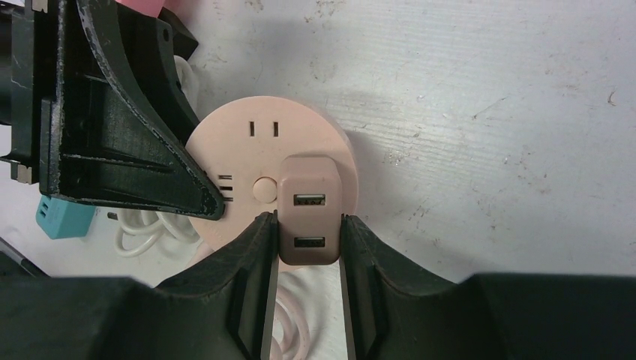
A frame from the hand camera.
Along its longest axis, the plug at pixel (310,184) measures 4.8 cm.
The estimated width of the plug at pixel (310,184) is 2.6 cm.
